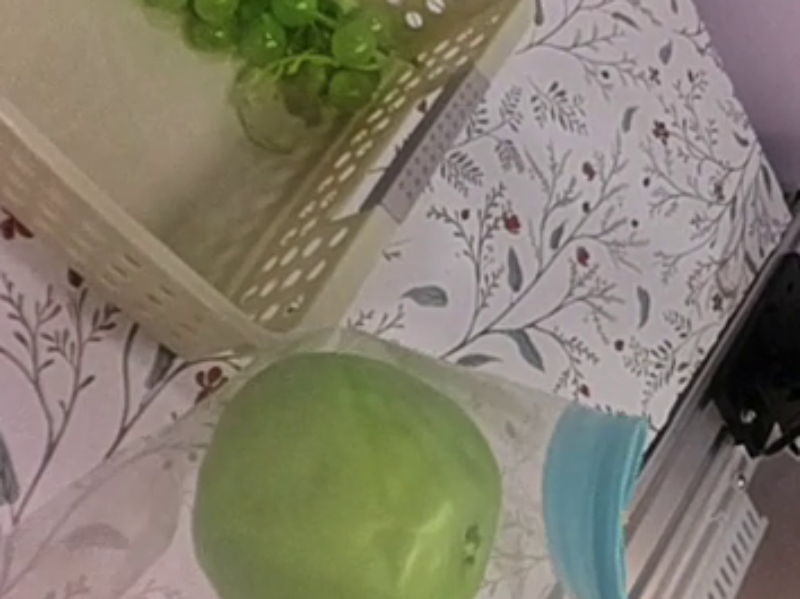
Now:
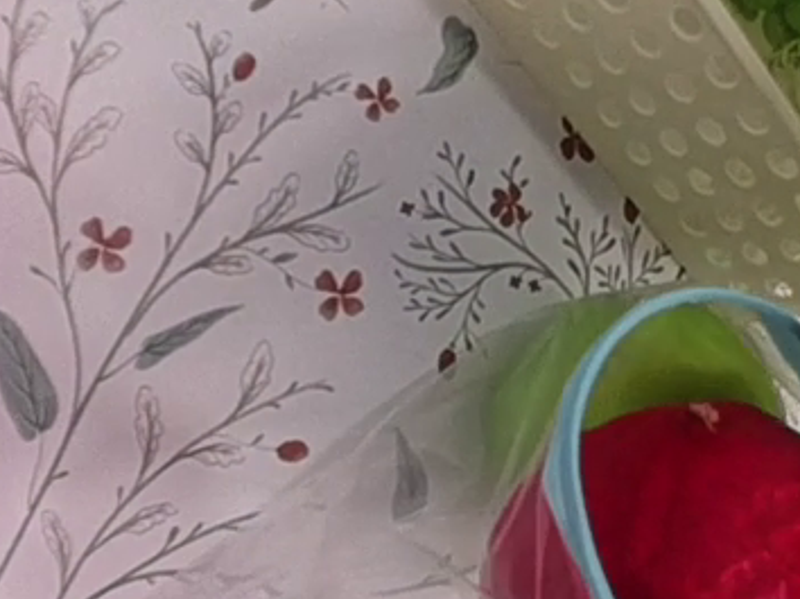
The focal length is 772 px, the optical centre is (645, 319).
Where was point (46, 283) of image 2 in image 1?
out of view
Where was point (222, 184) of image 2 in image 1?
out of view
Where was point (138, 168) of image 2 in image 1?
out of view
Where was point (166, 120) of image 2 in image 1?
out of view
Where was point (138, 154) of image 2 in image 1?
out of view
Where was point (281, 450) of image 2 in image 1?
out of view
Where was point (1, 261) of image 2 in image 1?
out of view
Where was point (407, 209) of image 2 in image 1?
out of view
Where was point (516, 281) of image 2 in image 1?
out of view
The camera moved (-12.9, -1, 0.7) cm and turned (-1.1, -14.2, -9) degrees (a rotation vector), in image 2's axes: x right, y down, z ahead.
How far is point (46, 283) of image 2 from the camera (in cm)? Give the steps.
Same point in image 1: out of view, so can't triangulate
Estimated depth: about 13.9 cm
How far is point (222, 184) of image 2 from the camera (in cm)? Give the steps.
Same point in image 1: out of view, so can't triangulate
Estimated depth: about 16.8 cm
